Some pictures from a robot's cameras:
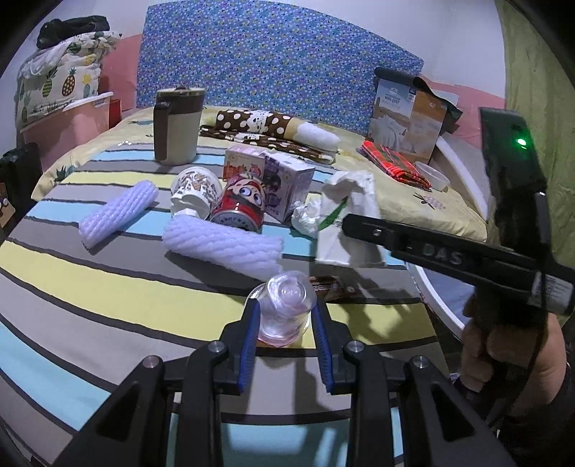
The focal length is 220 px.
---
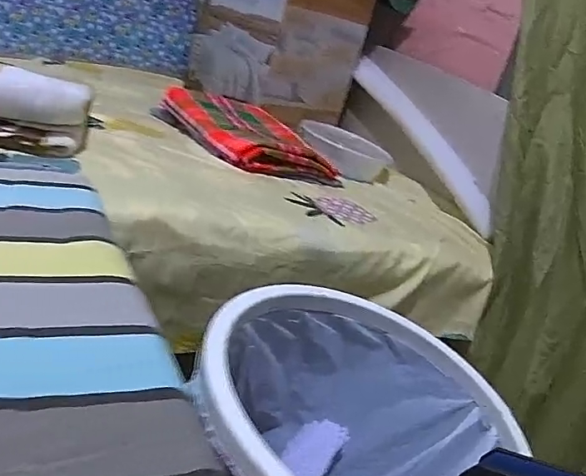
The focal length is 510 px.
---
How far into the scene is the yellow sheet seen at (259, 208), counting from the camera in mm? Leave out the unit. 756
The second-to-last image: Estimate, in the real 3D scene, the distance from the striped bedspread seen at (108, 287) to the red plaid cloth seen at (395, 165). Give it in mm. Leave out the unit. 1015
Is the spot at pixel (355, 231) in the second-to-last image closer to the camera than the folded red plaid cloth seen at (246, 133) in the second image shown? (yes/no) yes
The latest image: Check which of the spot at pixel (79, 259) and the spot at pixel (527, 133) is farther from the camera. spot at pixel (527, 133)
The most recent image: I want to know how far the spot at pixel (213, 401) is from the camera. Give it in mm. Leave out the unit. 241
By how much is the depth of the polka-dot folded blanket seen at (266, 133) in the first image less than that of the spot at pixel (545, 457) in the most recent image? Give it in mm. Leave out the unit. 156
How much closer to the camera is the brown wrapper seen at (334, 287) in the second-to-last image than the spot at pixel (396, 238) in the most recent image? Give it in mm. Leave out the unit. 717
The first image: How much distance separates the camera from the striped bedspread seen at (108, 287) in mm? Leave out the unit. 145
